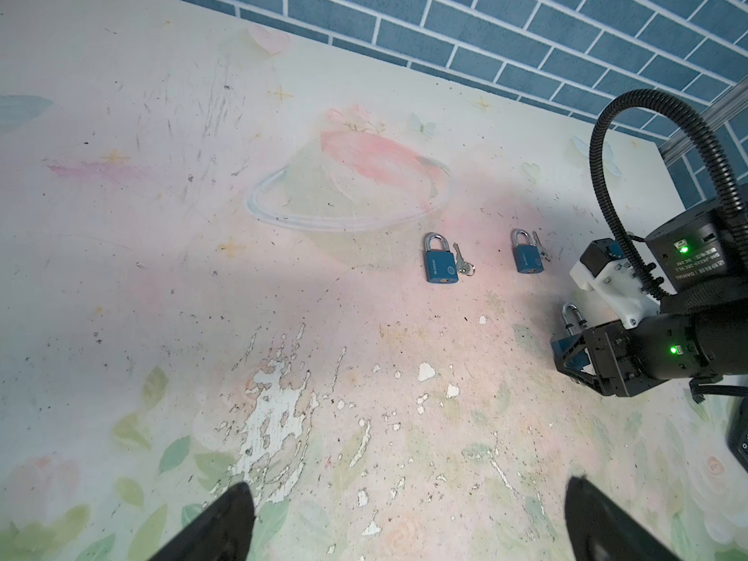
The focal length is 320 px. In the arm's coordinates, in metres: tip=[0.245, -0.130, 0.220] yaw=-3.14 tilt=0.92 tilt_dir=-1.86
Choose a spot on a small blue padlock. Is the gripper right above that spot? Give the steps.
Small blue padlock: at (440, 258)
Going straight down, the gripper lands at: (317, 470)
Offset right in the image ~ 0.120 m
Offset up in the image ~ 0.214 m
Image right, in the arm's axes = (cos(yaw), sin(yaw)) = (cos(-3.14), sin(-3.14)) = (-1.000, -0.002)
Image up, in the arm's axes = (-sin(yaw), cos(yaw)) = (0.002, -1.000)
Move = offset right * image right + offset up * image up = 0.120 * (-1.000, -0.002) + 0.214 * (0.002, -1.000) = (-0.120, -0.214) m
Goal = tip + move = (0.245, -0.130) + (-0.120, -0.214) = (0.125, -0.344) m
Length of the move = sqrt((-0.120)**2 + (-0.214)**2) = 0.245 m
Lined up (within 0.02 m)? 0.245 >= 0.02, so no
